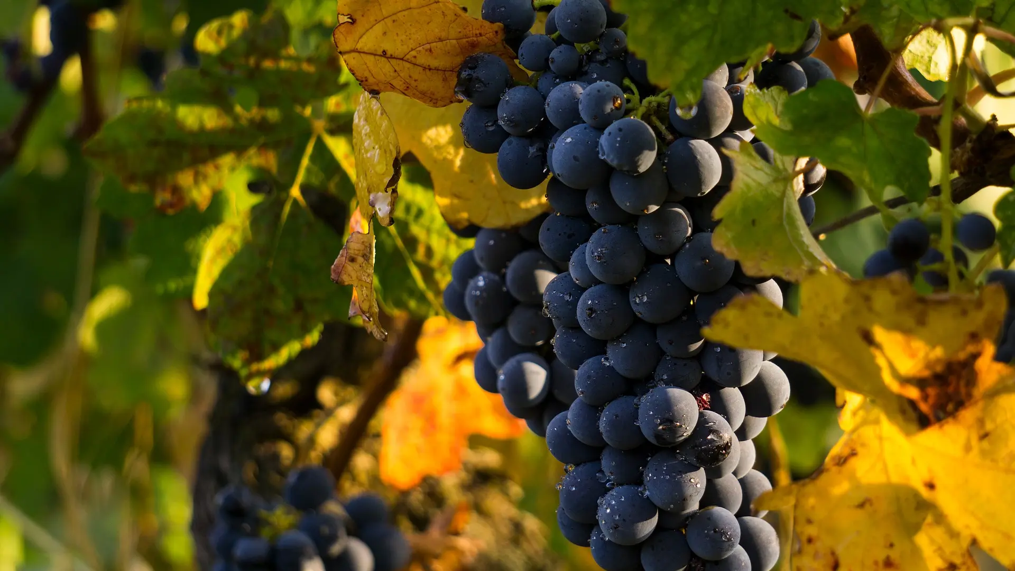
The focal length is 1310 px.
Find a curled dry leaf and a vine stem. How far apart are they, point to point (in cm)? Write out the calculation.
Curled dry leaf: at (376, 159), depth ≈ 30.3 cm
Vine stem: at (377, 392), depth ≈ 52.1 cm
Difference across the image ≈ 7.5 cm
Depth difference = 52.1 - 30.3 = 21.8 cm
Distance = √(difference across the image² + depth difference²) = √(7.5² + 21.8²) = 23.1 cm
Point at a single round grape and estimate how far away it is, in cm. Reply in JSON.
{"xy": [580, 157], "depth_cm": 27.7}
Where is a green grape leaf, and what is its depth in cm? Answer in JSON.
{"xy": [274, 285], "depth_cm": 38.3}
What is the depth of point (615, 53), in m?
0.289
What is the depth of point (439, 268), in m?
0.391
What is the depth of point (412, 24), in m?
0.301
